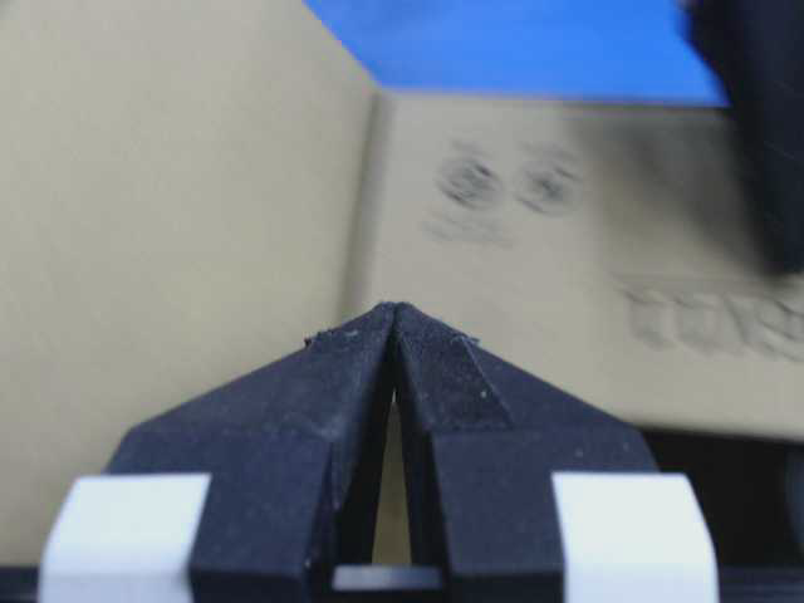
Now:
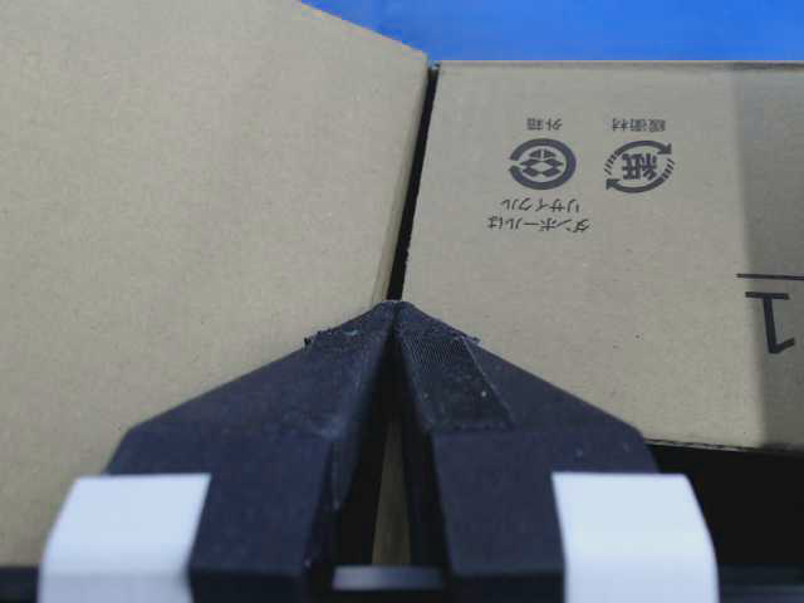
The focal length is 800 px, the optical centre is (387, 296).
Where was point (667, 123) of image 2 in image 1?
[563, 151]
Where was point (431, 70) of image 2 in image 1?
[378, 104]
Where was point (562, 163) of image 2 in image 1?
[478, 180]
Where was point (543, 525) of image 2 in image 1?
on the gripper
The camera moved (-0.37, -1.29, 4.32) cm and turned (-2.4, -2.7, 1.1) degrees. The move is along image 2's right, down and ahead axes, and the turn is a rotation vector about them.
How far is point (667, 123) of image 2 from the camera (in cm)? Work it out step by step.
Match in image 1: (563, 151)
Lens distortion: small
Corrected for the turn = (563, 151) rotated by (2.4, 2.7, -1.1) degrees = (601, 110)
Shift in x = 601 − 667 = -66 px
Pixels from centre = 601 − 387 = 214 px
Depth = (focal length × move right − pixels from centre × move ahead) ÷ shift = (800 × (-0.37) − 214 × 4.32) ÷ (-66) = (-296 − 924.48) ÷ (-66) = -1220.48 ÷ (-66) = 18.5 cm
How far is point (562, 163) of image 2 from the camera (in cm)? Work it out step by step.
Match in image 1: (478, 180)
Lens distortion: small
Corrected for the turn = (478, 180) rotated by (2.4, 2.7, -1.1) degrees = (515, 143)
Shift in x = 515 − 562 = -47 px
Pixels from centre = 515 − 387 = 128 px
Depth = (focal length × move right − pixels from centre × move ahead) ÷ shift = (800 × (-0.37) − 128 × 4.32) ÷ (-47) = (-296 − 552.96) ÷ (-47) = -848.96 ÷ (-47) = 18.1 cm
